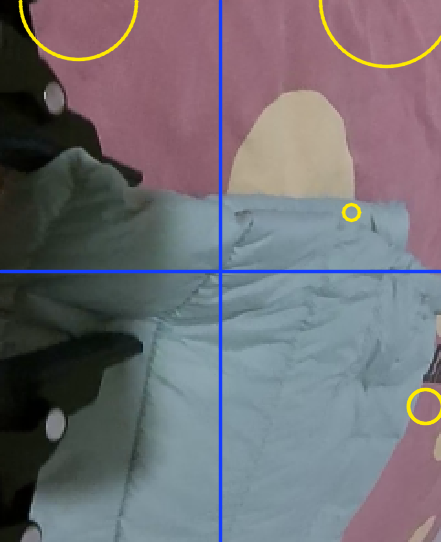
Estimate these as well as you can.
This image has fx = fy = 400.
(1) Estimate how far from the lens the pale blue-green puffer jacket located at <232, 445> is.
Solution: 6.7 inches
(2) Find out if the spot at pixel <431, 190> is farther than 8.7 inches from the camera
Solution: yes
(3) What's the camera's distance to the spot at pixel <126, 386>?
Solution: 5.7 inches
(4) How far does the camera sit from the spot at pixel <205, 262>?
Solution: 5.0 inches
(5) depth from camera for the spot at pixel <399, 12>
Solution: 8.7 inches
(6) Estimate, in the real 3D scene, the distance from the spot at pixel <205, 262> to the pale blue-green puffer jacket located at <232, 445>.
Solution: 3.7 inches
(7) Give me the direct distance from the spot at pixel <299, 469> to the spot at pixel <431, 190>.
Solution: 9.0 inches
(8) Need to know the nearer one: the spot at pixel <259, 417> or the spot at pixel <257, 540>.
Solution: the spot at pixel <259, 417>
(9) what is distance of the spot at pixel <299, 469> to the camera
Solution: 7.9 inches
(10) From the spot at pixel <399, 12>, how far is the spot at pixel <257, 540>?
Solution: 14.4 inches
